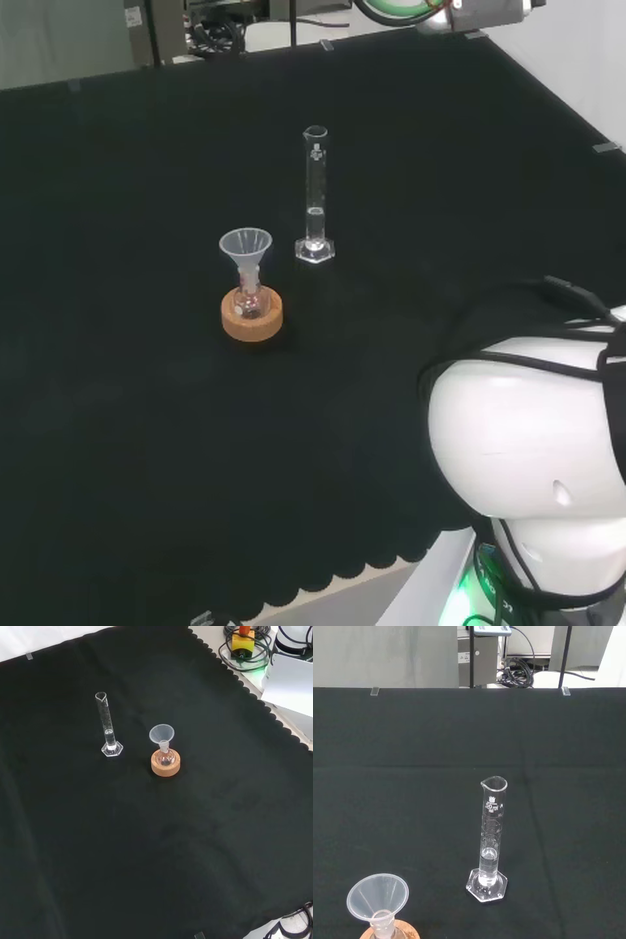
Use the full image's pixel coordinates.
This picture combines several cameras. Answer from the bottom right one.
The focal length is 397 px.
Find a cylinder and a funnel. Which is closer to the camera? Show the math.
Cylinder: at (489, 841), depth ≈ 51.3 cm
Funnel: at (378, 897), depth ≈ 44.0 cm
Comparison: 44.0 < 51.3
Closer to the camera: funnel
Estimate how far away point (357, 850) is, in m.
0.631
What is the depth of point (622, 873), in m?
0.610
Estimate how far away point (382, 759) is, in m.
0.813
